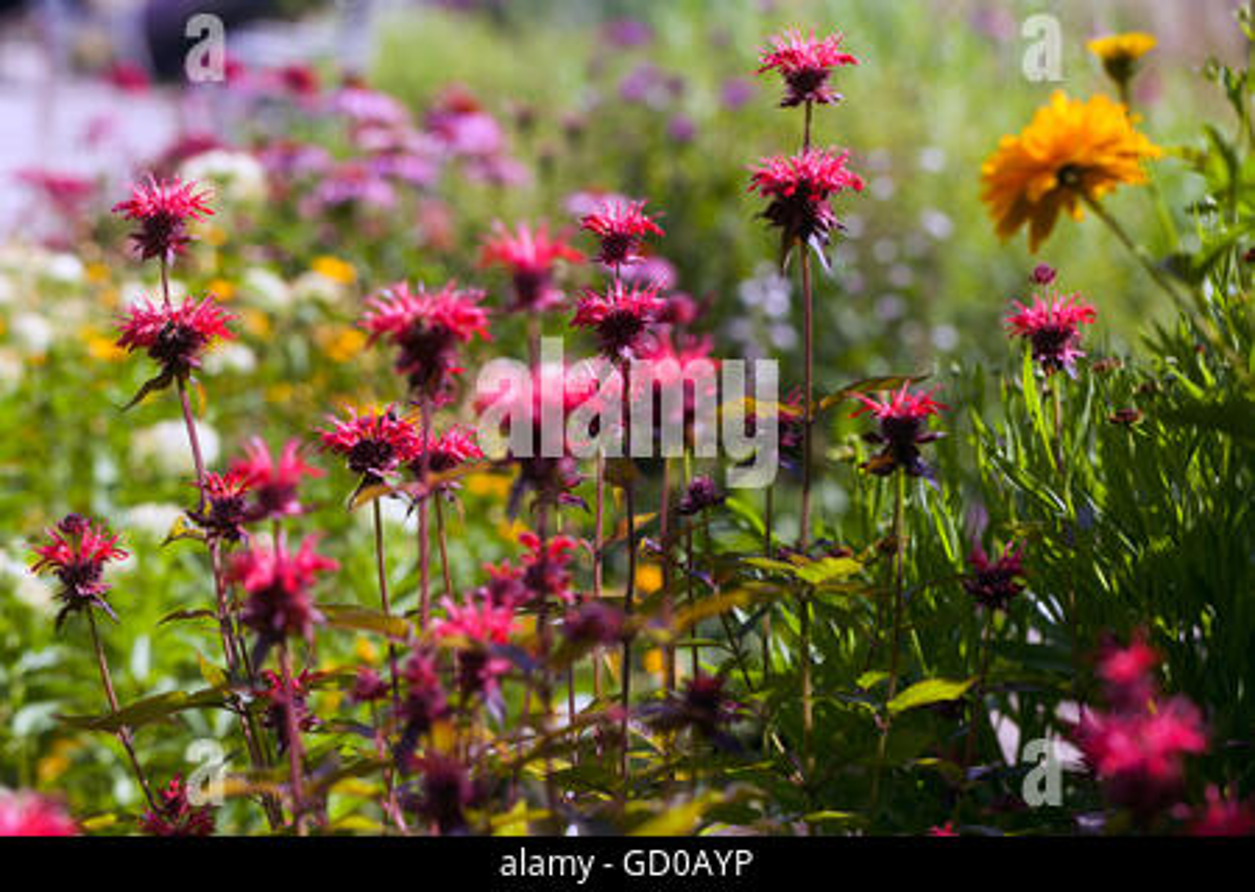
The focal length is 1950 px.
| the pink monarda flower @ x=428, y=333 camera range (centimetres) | 94.1 |
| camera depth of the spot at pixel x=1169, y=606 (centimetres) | 121.5 |
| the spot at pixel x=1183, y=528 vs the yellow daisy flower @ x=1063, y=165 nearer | yellow daisy flower @ x=1063, y=165 |
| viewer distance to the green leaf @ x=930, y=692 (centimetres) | 106.9 |
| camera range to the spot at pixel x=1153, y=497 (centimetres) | 124.2 |
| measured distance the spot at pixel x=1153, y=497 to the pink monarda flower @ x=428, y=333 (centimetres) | 53.3 |
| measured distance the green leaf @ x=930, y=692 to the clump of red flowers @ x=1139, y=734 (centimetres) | 22.0 |
